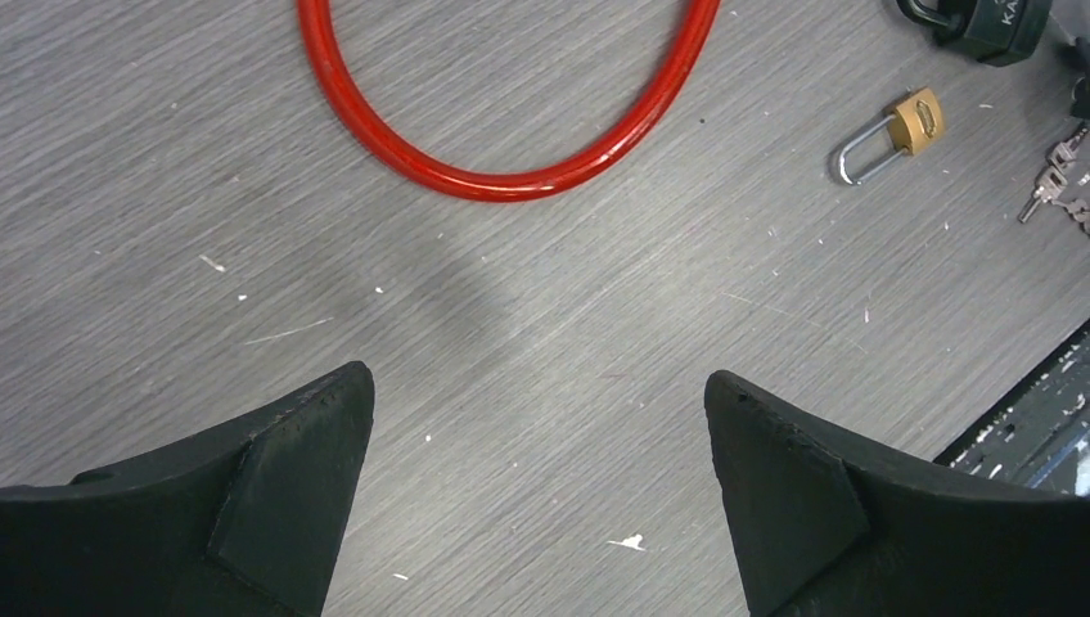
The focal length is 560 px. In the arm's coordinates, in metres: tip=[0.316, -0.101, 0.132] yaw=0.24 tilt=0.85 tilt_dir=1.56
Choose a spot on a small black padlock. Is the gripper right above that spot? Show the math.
Small black padlock: pixel (989, 28)
Going straight down, the gripper lands at: (471, 335)
Error right in the image ≈ 0.279 m
Error up in the image ≈ 0.162 m
Image right, in the arm's axes = (cos(yaw), sin(yaw)) = (cos(0.24), sin(0.24)) = (0.971, 0.238)
Image up, in the arm's axes = (-sin(yaw), cos(yaw)) = (-0.238, 0.971)
Move = error right × image right + error up × image up = 0.279 × (0.971, 0.238) + 0.162 × (-0.238, 0.971) = (0.232, 0.224) m
Goal = tip + move = (0.316, -0.101) + (0.232, 0.224) = (0.548, 0.123) m
Length of the move = √(0.232² + 0.224²) = 0.322 m
Lined up (within 0.02 m)? 0.322 ≥ 0.02, so no
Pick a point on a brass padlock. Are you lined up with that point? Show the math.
Brass padlock: pixel (914, 121)
Going straight down, the gripper lands at: (471, 335)
Error right in the image ≈ 0.246 m
Error up in the image ≈ 0.115 m
Image right, in the arm's axes = (cos(yaw), sin(yaw)) = (cos(0.24), sin(0.24)) = (0.971, 0.238)
Image up, in the arm's axes = (-sin(yaw), cos(yaw)) = (-0.238, 0.971)
Move = error right × image right + error up × image up = 0.246 × (0.971, 0.238) + 0.115 × (-0.238, 0.971) = (0.211, 0.170) m
Goal = tip + move = (0.316, -0.101) + (0.211, 0.170) = (0.527, 0.069) m
Length of the move = √(0.211² + 0.170²) = 0.271 m
Lined up (within 0.02 m)? 0.271 ≥ 0.02, so no
